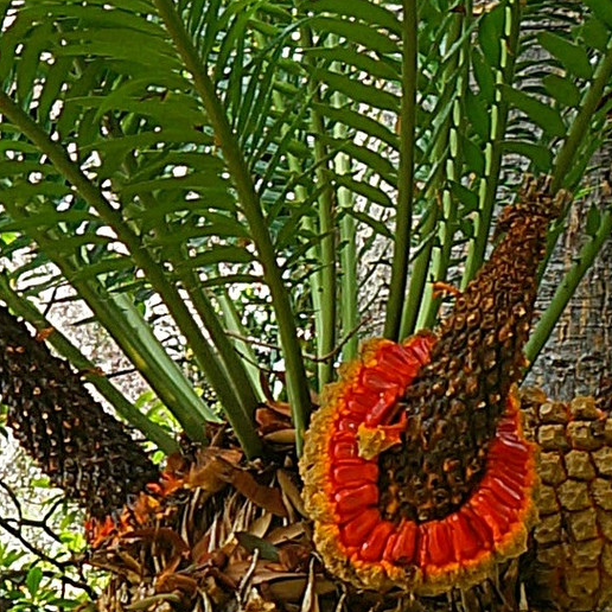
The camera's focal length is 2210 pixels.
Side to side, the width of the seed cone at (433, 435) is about 0.6 feet.
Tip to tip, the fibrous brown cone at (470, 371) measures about 0.9 feet.
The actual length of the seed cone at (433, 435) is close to 1.2 feet.
